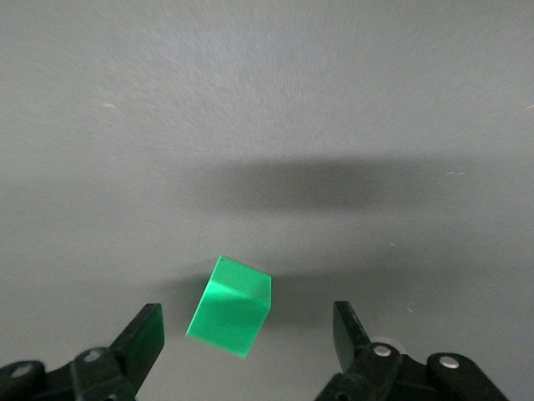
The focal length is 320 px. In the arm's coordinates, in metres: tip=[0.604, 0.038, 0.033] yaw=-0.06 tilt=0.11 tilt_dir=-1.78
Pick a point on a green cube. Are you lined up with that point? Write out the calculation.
Green cube: at (229, 307)
Spot straight below the gripper: (249, 322)
Offset right in the picture ≈ -0.011 m
Offset up in the picture ≈ 0.008 m
Picture right, in the arm's axes = (cos(yaw), sin(yaw)) = (cos(-0.06), sin(-0.06)) = (0.998, -0.060)
Picture up, in the arm's axes = (-sin(yaw), cos(yaw)) = (0.060, 0.998)
Move = offset right * picture right + offset up * picture up = -0.011 * (0.998, -0.060) + 0.008 * (0.060, 0.998) = (-0.010, 0.009) m
New position = tip + move = (0.604, 0.038) + (-0.010, 0.009) = (0.594, 0.047) m
Length of the move = sqrt((-0.010)^2 + 0.009^2) = 0.013 m
Lined up (within 0.02 m)? 0.013 < 0.02, so yes
